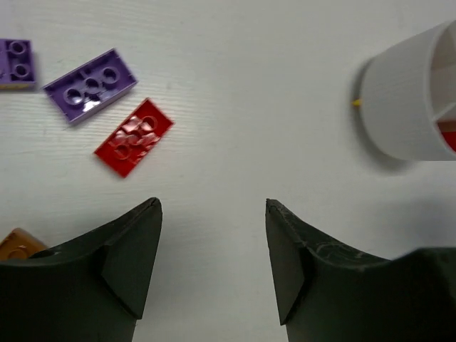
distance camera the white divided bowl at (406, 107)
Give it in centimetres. approximately 28.6 centimetres
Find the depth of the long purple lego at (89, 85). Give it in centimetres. approximately 21.9 centimetres
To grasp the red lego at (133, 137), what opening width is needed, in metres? approximately 0.031 metres
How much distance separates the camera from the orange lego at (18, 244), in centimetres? approximately 21.1 centimetres
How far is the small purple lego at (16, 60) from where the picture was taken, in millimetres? approximately 202 millimetres
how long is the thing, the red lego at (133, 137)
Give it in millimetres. approximately 62 millimetres
